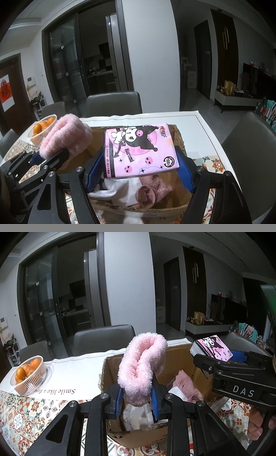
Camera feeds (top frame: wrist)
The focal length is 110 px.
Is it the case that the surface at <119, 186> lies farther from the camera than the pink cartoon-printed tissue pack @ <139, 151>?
yes
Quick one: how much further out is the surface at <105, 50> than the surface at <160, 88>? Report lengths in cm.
169 centimetres
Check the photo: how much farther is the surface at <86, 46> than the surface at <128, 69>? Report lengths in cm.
163 centimetres
